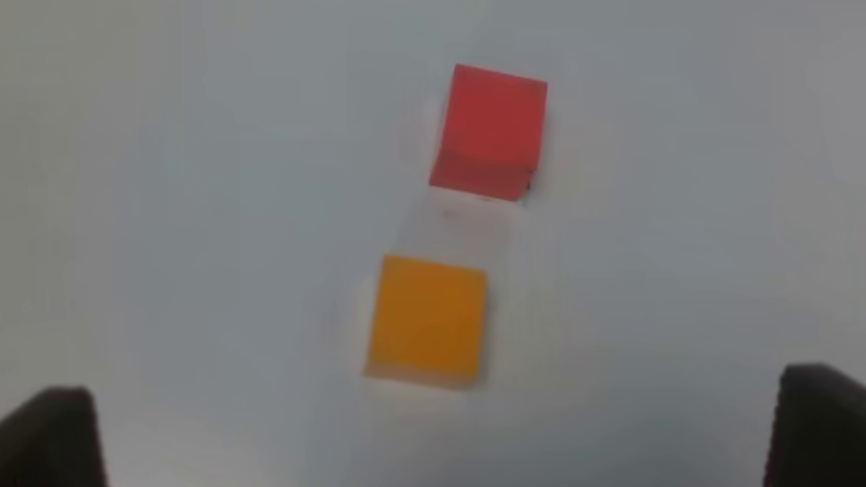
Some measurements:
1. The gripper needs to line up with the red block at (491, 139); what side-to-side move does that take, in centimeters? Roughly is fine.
4 cm to the right
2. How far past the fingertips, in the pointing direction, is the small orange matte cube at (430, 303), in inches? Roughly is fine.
7 in
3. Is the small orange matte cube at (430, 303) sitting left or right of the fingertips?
Right
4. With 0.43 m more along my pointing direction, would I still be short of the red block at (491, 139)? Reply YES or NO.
NO
